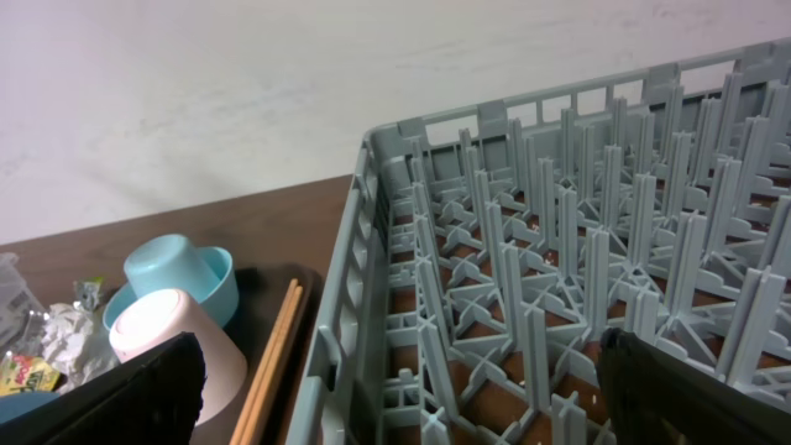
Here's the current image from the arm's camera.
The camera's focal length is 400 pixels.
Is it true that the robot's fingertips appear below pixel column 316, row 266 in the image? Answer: Yes.
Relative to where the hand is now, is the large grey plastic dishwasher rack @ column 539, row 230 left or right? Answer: Right.
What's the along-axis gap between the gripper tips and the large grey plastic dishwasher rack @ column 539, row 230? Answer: Approx. 268 mm.
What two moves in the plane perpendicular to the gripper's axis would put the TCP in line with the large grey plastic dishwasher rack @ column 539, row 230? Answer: Right 137 mm; down 94 mm.
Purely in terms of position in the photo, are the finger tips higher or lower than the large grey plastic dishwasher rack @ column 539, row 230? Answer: Lower.
